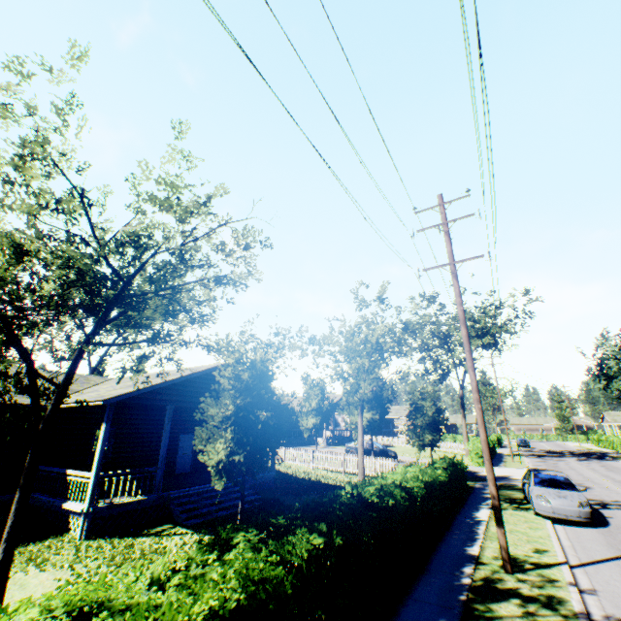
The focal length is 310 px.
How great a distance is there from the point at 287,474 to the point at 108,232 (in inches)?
806

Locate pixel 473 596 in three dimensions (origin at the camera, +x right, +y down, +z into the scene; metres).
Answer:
(3.56, 6.27, 6.81)

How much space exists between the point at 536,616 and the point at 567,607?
2.97ft

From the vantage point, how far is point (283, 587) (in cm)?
391

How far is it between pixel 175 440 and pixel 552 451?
56.7 meters

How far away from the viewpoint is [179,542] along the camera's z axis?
1025cm

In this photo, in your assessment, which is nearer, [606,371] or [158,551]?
[158,551]

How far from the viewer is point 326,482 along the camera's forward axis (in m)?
20.3

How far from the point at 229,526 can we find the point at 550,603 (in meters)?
7.10

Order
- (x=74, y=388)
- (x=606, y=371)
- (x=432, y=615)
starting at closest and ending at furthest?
(x=432, y=615) → (x=74, y=388) → (x=606, y=371)

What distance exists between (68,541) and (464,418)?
43066 millimetres

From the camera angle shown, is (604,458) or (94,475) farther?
(604,458)

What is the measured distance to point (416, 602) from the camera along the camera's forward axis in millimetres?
6594

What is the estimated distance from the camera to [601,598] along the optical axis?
6957 millimetres

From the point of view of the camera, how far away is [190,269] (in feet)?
25.1

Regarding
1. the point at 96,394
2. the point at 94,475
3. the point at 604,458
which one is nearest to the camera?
the point at 94,475

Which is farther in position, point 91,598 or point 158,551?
point 158,551

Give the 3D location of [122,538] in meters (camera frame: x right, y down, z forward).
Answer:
(-6.29, 7.63, 10.41)

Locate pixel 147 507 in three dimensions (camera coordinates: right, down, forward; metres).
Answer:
(-6.29, 7.65, 12.02)

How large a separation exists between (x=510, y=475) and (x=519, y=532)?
52.2 ft

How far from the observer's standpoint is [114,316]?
23.5ft

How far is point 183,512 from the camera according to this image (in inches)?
512

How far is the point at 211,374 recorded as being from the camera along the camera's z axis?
15.7 m
